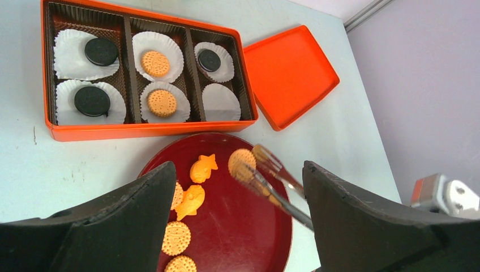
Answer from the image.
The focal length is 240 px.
Toward which side of the image, left or right, must the orange box at (107, 20) move to be horizontally centred?
right

Direction check: does moving the plate at (240, 228) to the tan cookie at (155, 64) mean going left or right in the image?
left

With an aperture of 10 cm, is the gripper too narrow for the tan cookie?
No.

The plate at (240, 228) stays where it is. Does the tan cookie need to move up or down in the image to get there?
down

In this photo, would you say the plate at (240, 228) is down or up from the orange box at (107, 20)?
down

